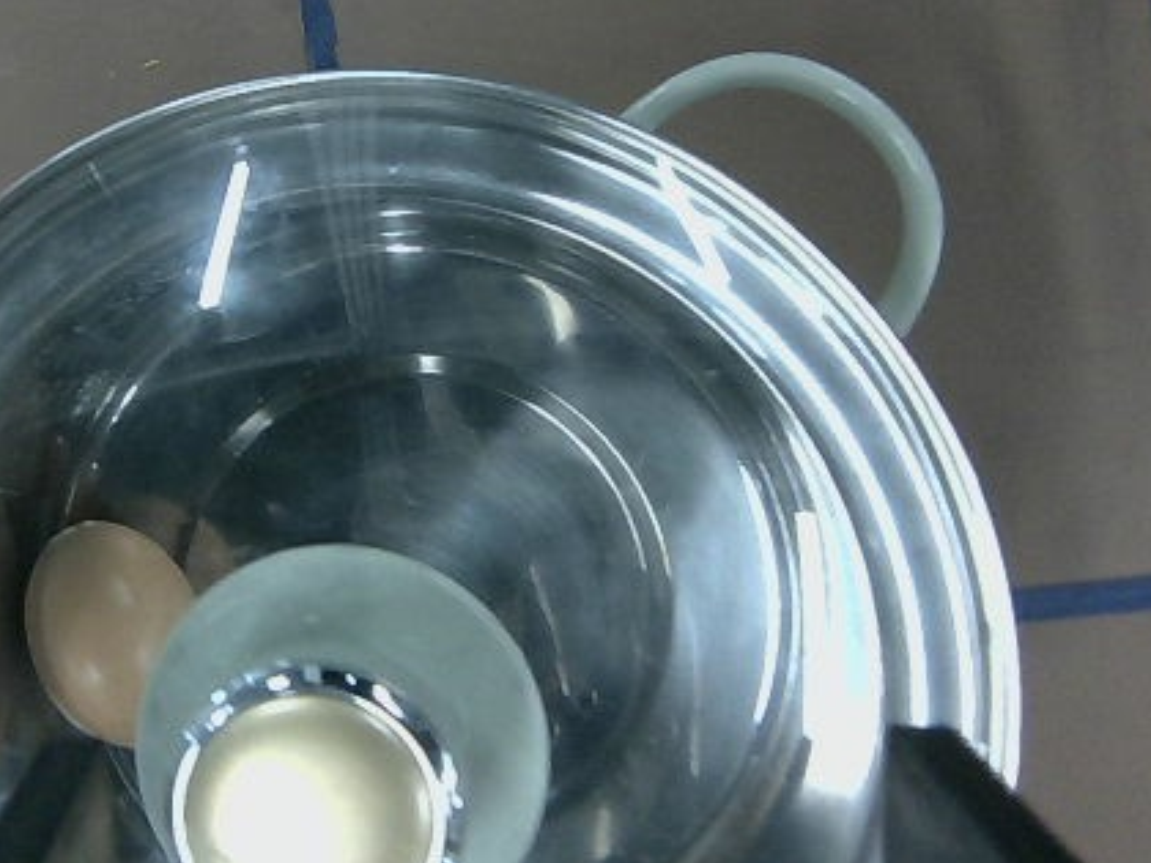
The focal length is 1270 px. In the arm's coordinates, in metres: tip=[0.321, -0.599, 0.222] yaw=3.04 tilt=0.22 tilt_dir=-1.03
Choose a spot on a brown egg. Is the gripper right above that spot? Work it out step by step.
Brown egg: pixel (108, 595)
Going straight down, the gripper lands at: (509, 677)
Offset right in the picture ≈ -0.105 m
Offset up in the picture ≈ -0.001 m
Picture right, in the arm's axes = (cos(yaw), sin(yaw)) = (cos(3.04), sin(3.04)) = (-0.995, 0.101)
Picture up, in the arm's axes = (-sin(yaw), cos(yaw)) = (-0.101, -0.995)
Move = offset right × picture right + offset up × picture up = -0.105 × (-0.995, 0.101) + (-0.001) × (-0.101, -0.995) = (0.105, -0.010) m
Target = tip + move = (0.321, -0.599) + (0.105, -0.010) = (0.426, -0.609) m
Length of the move = √(0.105² + (-0.010)²) = 0.105 m
Lined up (within 0.02 m)? 0.105 ≥ 0.02, so no
